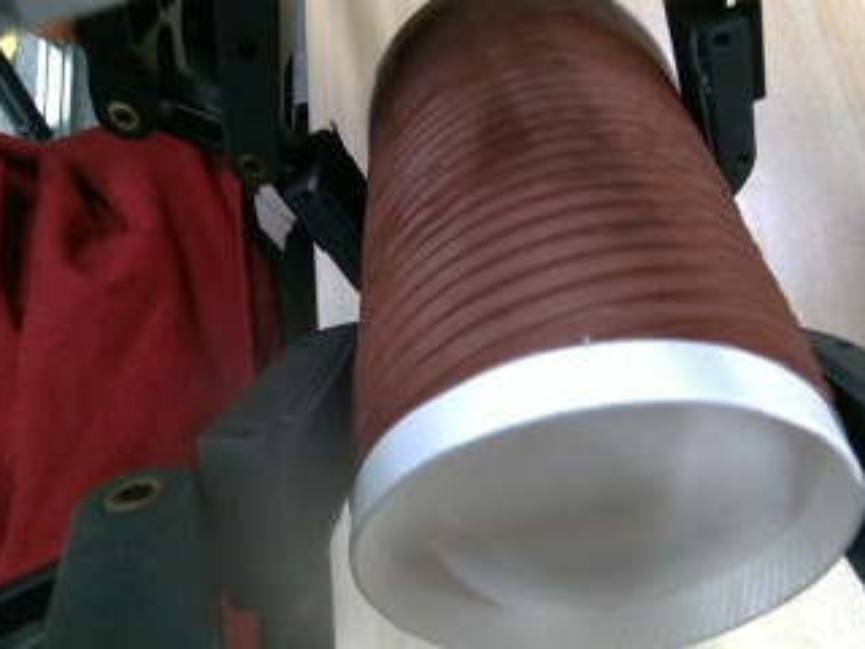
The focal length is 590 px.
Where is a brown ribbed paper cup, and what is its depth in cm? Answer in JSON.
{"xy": [612, 485], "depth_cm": 6.2}
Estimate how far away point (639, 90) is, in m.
0.09
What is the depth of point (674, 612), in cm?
8.2
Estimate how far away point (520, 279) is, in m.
0.06
